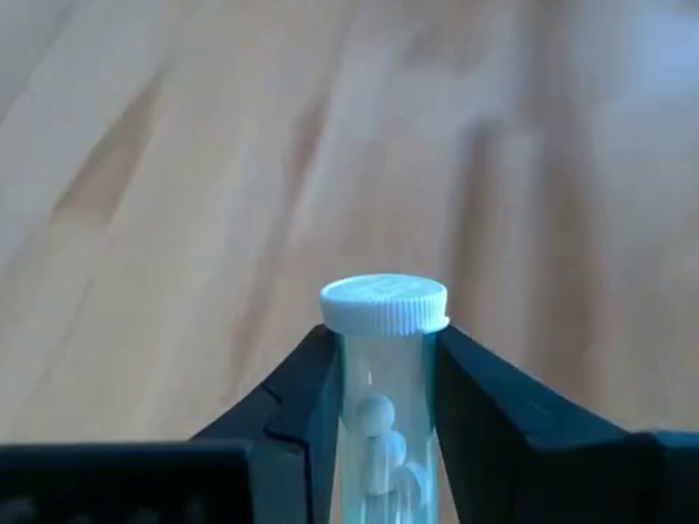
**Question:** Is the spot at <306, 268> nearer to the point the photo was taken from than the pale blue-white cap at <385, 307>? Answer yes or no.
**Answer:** No

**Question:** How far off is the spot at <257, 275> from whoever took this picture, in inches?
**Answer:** The camera is 9.7 in from the spot at <257, 275>.

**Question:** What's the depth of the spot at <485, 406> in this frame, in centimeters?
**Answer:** 7.0 cm, roughly.

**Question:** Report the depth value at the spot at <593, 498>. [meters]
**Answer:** It's roughly 0.047 m from the lens.

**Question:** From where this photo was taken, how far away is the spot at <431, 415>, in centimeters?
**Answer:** I'd estimate 9.6 cm.

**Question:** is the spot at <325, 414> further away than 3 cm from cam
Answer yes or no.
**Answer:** Yes

